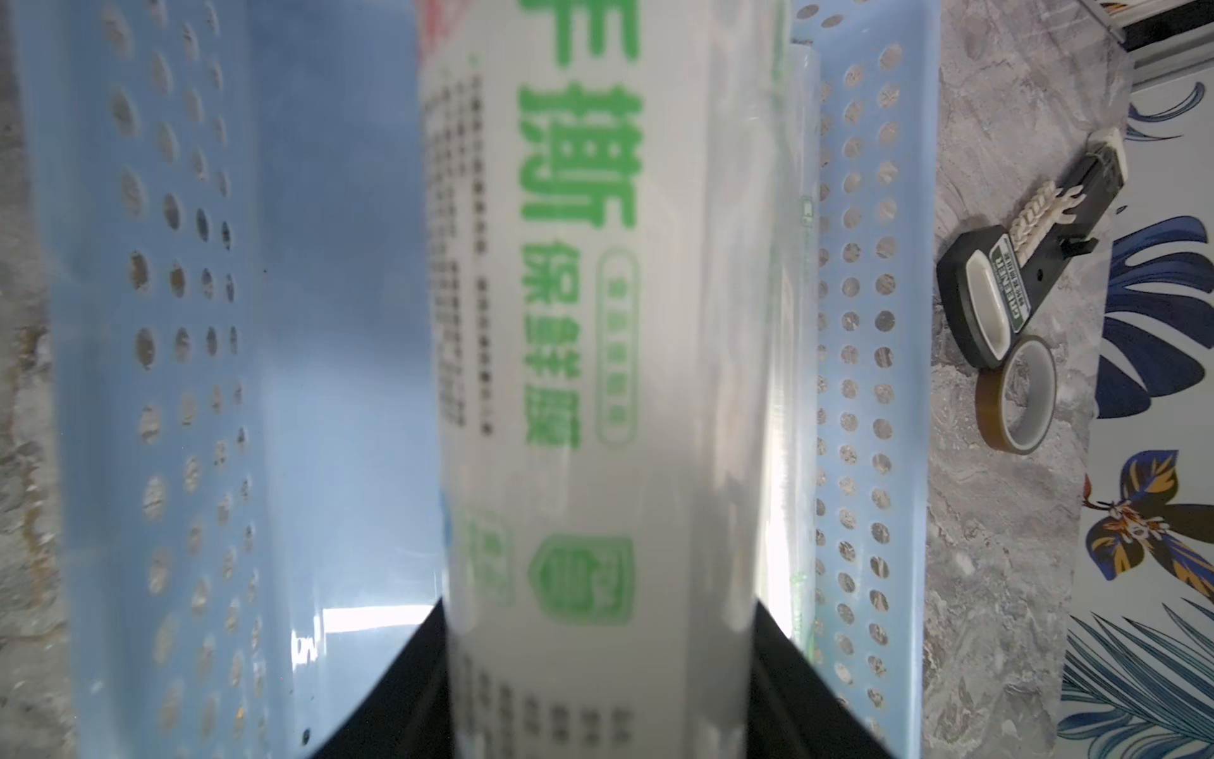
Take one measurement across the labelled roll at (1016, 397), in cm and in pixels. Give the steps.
True size ≈ 8.0 cm
Edge pixels: (1016, 344), (1016, 453)
Apparent size = 453 - 344 = 109 px
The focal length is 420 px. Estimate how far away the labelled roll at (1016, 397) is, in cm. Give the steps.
Depth = focal length · true size / apparent size = 420 · 8.0 / 109 = 30.8 cm
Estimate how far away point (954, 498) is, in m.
0.33
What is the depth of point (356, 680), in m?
0.17
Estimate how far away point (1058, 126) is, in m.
0.36
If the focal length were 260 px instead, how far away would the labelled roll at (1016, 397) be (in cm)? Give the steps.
Depth = focal length · true size / apparent size = 260 · 8.0 / 109 = 19.1 cm
